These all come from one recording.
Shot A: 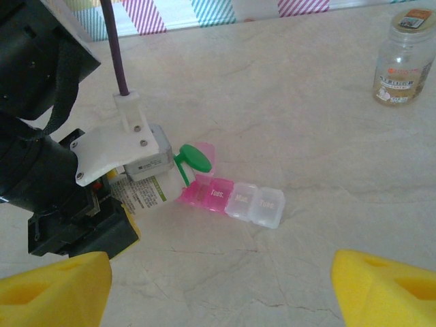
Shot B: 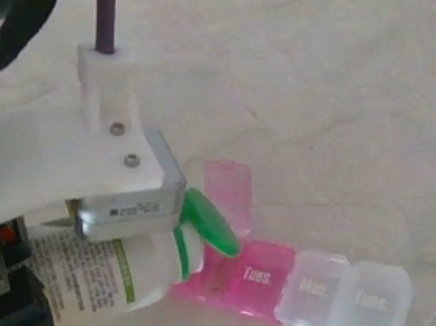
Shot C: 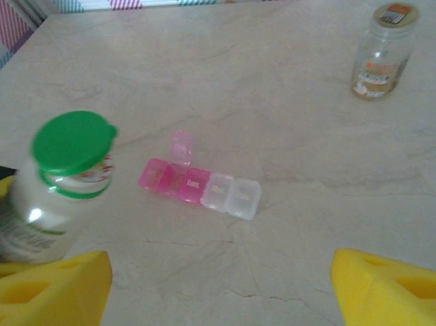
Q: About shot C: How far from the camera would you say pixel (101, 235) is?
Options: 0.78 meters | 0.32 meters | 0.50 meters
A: 0.32 meters
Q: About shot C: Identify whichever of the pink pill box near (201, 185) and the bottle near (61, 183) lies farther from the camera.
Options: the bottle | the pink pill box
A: the pink pill box
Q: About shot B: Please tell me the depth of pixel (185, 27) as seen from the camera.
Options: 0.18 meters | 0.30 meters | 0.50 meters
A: 0.50 meters
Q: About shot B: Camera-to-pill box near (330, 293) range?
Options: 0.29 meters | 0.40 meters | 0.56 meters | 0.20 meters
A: 0.29 meters
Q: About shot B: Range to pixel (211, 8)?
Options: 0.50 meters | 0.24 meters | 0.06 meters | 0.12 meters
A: 0.50 meters
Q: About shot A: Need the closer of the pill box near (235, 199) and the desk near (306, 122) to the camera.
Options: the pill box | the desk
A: the pill box
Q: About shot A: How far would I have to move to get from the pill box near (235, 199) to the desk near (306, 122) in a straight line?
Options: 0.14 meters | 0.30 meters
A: 0.14 meters
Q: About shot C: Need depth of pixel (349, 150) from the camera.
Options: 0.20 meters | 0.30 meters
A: 0.30 meters
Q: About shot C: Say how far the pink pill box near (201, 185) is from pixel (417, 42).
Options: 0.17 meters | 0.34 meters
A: 0.34 meters
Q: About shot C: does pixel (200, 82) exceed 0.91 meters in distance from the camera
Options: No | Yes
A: No
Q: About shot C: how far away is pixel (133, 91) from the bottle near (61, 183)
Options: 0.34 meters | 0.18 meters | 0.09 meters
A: 0.34 meters
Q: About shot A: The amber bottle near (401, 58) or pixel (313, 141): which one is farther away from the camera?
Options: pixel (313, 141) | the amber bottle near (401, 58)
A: pixel (313, 141)
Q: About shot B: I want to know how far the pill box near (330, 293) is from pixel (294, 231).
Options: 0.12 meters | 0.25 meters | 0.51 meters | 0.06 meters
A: 0.06 meters
